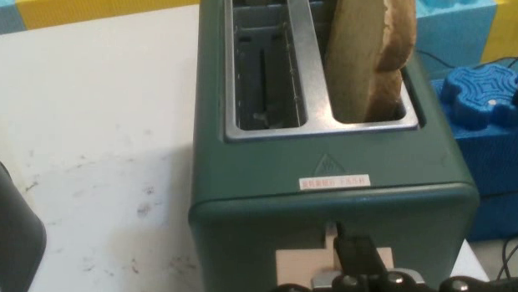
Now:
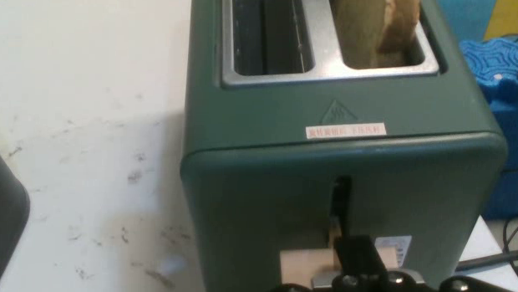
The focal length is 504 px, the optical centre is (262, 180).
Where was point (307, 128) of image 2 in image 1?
[301, 180]
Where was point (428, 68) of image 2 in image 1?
[408, 122]
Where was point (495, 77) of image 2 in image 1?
[490, 102]
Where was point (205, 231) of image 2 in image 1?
[211, 269]
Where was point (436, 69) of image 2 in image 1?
[416, 123]
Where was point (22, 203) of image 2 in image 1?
[39, 236]
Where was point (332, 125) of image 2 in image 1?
[322, 177]
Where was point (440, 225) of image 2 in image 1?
[423, 262]
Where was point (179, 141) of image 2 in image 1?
[185, 175]
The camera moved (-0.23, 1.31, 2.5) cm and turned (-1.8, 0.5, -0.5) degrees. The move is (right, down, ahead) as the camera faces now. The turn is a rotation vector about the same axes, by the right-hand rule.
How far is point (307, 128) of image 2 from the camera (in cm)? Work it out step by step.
Same point in image 1: (301, 180)
Lens distortion: small
Corrected for the turn = (301, 180) rotated by (1.8, -0.5, 0.5) degrees = (297, 164)
Disparity in y = 164 − 128 = 36 px
Pixels from centre = 164 − 180 = -16 px
Depth = (focal length × move down − pixels from centre × move ahead) / disparity = (504 × 1.31 − (-16) × 2.5) / 36 = (660.24 − (-40)) / 36 = 700.24 / 36 = 19.5 cm
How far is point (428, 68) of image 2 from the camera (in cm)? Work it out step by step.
Same point in image 1: (408, 122)
Lens distortion: small
Corrected for the turn = (408, 122) rotated by (1.8, -0.5, 0.5) degrees = (404, 107)
Disparity in y = 107 − 68 = 39 px
Pixels from centre = 107 − 180 = -73 px
Depth = (focal length × move down − pixels from centre × move ahead) / disparity = (504 × 1.31 − (-73) × 2.5) / 39 = (660.24 − (-182.5)) / 39 = 842.74 / 39 = 21.6 cm
